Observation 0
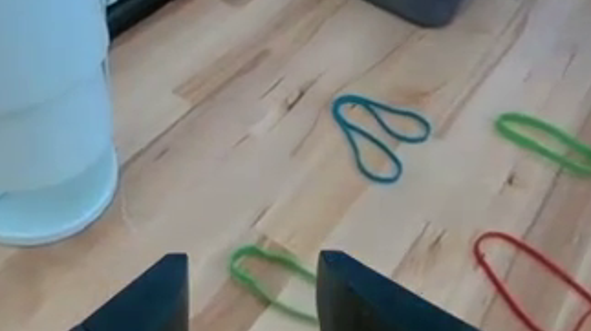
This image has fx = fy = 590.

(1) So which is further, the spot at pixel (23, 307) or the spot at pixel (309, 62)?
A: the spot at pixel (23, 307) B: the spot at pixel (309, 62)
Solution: B
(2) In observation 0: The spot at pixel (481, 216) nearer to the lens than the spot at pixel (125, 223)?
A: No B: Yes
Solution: A
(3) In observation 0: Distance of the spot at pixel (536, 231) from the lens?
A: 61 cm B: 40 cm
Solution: B
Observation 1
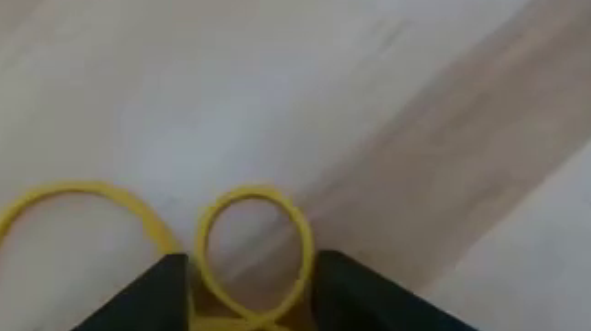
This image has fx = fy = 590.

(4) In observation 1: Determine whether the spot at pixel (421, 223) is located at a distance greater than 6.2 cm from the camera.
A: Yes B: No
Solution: A
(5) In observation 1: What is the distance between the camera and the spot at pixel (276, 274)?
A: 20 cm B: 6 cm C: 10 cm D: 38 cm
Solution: C
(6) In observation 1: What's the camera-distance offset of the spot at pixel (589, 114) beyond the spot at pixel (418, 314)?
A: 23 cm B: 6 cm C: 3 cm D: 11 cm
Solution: C
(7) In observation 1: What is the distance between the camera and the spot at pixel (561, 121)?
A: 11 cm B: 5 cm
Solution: A
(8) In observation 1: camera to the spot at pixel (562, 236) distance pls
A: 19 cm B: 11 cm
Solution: B
